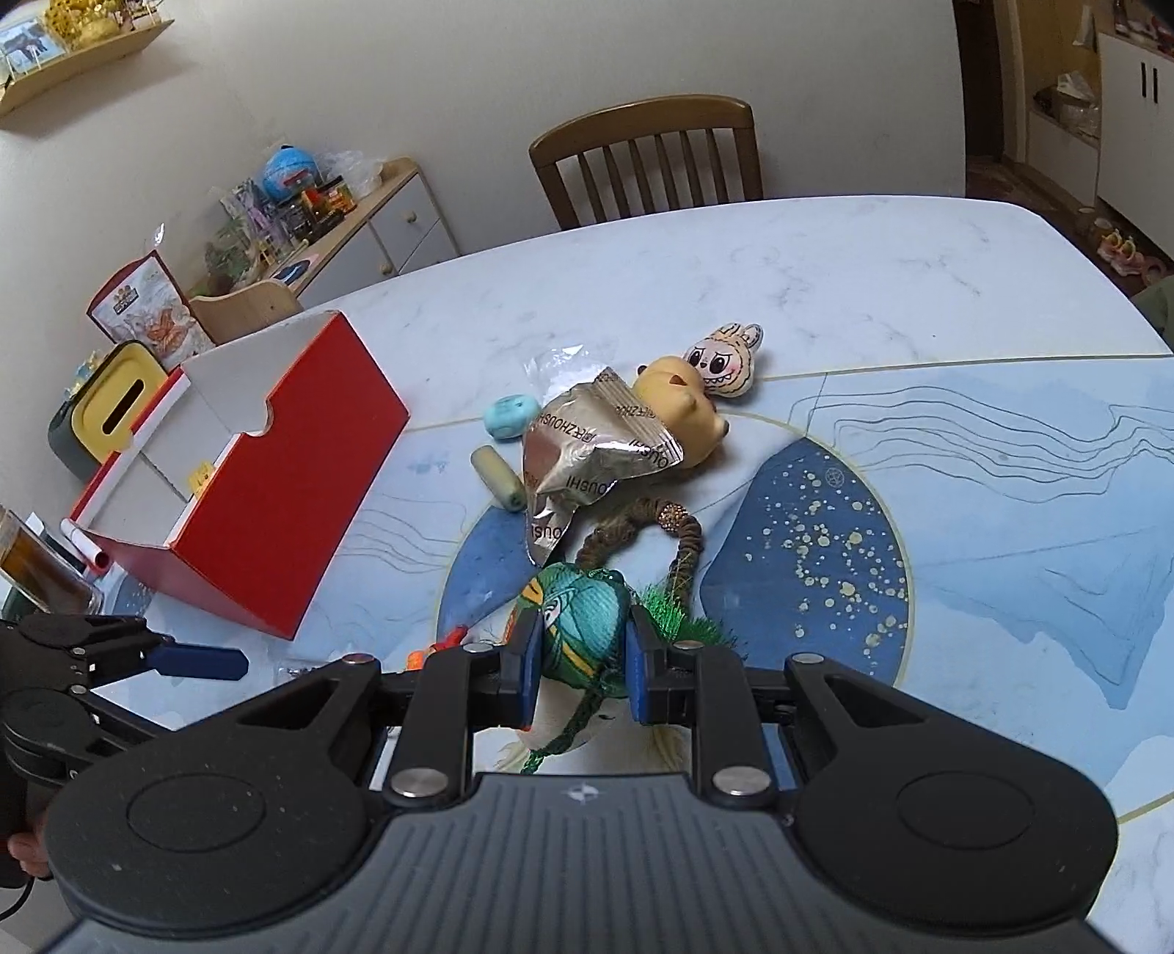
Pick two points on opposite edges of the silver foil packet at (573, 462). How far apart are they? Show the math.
Actual size ~ 7.9 cm
Endpoints: (526, 498), (647, 407)
Size in the image = sqrt((647 - 526)**2 + (498 - 407)**2) = 151 px
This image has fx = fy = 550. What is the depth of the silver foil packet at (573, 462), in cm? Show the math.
Distance from the camera = focal length * actual size / size in the image = 550 * 7.9 / 151 = 28.8 cm
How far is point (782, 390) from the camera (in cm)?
32.3
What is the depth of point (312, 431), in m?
0.33
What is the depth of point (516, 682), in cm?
9.2
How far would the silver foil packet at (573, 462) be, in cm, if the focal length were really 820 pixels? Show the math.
Distance from the camera = focal length * actual size / size in the image = 820 * 7.9 / 151 = 42.9 cm
